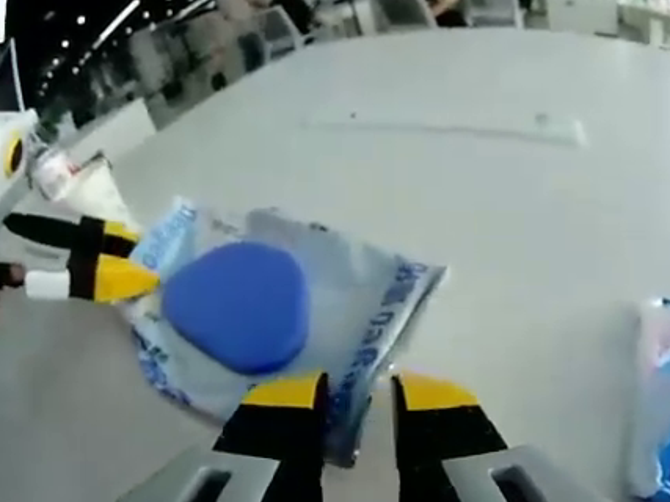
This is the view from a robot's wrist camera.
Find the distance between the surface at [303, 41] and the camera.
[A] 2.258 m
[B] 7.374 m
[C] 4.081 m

A

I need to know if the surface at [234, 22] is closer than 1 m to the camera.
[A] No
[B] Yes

A

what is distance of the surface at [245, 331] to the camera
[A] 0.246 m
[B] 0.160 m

B

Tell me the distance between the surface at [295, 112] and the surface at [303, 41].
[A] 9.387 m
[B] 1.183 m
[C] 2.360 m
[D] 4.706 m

C

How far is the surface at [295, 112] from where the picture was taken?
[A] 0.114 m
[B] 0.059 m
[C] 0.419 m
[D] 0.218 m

C

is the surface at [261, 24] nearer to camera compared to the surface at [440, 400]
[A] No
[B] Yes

A

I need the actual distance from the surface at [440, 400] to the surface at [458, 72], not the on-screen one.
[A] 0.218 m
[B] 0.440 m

B

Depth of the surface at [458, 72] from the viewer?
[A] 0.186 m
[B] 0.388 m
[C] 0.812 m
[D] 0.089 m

B

